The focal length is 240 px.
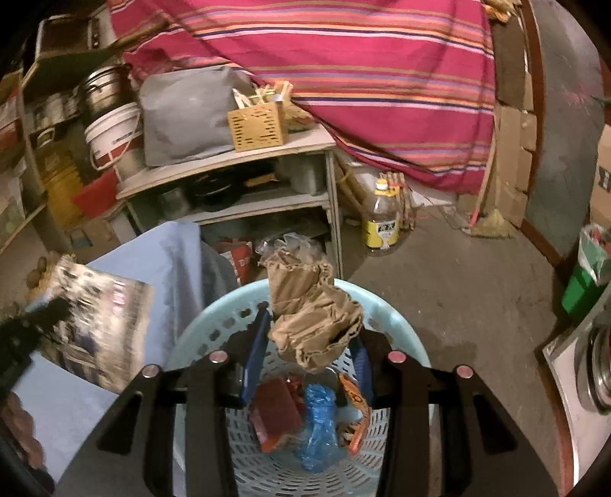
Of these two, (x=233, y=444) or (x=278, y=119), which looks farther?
(x=278, y=119)

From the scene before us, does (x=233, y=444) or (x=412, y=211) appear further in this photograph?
(x=412, y=211)

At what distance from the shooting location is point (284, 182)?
2.656ft

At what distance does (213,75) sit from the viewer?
52.3 cm

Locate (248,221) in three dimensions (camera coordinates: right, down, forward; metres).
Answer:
(-0.245, -0.126, 0.972)

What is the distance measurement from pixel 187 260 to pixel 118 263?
0.179 meters

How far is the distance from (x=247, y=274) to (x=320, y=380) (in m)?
0.691

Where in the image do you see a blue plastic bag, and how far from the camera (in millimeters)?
[319, 424], 255 millimeters

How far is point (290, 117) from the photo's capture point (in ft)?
2.260

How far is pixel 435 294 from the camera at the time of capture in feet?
2.666

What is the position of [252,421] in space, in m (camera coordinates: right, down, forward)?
(-0.084, 0.262, 0.286)

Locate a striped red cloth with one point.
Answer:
(362,76)

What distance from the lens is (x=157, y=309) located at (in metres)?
0.272

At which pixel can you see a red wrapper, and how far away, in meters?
[275,413], 0.281 meters

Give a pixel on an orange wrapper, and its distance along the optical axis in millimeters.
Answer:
(358,402), 307 millimeters

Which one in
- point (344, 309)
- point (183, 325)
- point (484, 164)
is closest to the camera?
point (344, 309)

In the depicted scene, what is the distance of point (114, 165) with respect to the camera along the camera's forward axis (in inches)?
27.53

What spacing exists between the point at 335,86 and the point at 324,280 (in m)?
0.934

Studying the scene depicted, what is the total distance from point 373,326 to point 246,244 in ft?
2.570

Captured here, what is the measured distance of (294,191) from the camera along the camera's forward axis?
2.622 feet

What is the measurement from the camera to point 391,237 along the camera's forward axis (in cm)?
96.2

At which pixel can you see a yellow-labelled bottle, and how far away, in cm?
(382, 218), 92.5 cm

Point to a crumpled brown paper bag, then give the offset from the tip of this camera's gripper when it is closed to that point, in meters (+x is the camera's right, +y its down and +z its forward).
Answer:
[309, 306], offset (0.000, -0.012, -0.028)
